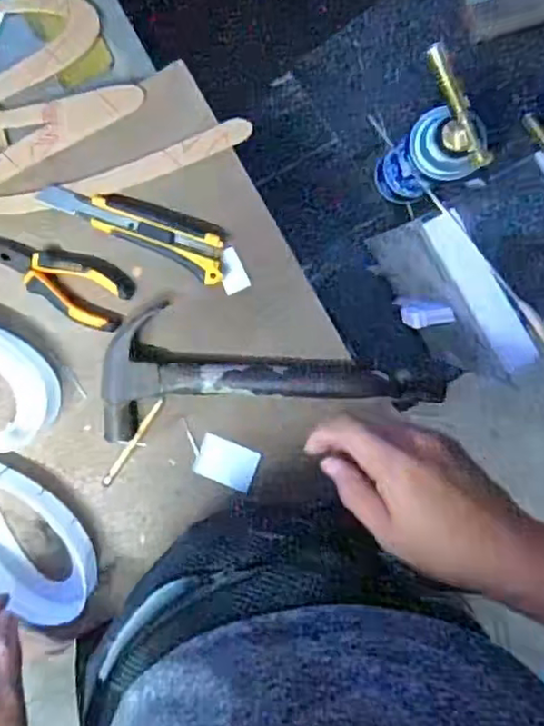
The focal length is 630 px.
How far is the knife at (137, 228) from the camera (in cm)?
57.7
